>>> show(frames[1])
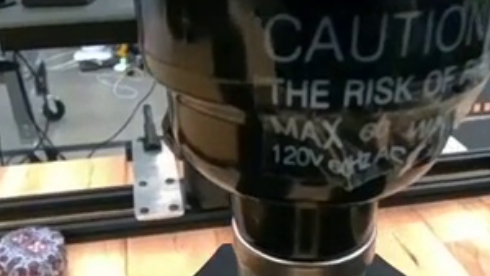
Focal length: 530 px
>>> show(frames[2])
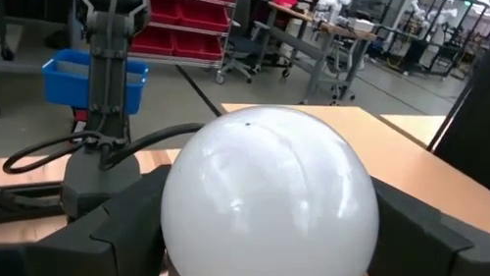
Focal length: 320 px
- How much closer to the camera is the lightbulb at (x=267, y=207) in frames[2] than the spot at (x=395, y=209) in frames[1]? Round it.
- 15 inches.
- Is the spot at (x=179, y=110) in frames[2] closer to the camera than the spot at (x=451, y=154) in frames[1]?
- No.
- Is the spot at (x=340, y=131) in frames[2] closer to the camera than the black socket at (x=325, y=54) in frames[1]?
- No.
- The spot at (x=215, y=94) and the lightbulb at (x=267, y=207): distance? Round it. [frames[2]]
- 115 inches.
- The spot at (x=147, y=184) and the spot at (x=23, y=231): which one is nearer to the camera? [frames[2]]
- The spot at (x=147, y=184).
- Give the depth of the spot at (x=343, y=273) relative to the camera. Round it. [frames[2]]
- 3 inches.
